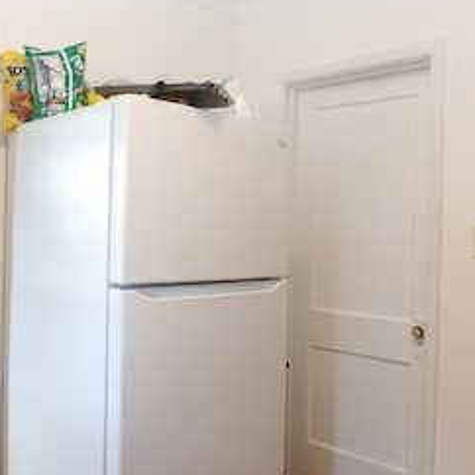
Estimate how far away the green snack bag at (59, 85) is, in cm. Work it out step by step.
Opposite edges: (55, 49), (55, 114)
Physical size ≈ 23.8 cm
Apparent size = 114 - 49 = 65 px
Focal length ≈ 580 px
Distance from the camera = focal length * physical size / apparent size = 580 * 23.8 / 65 = 212.4 cm
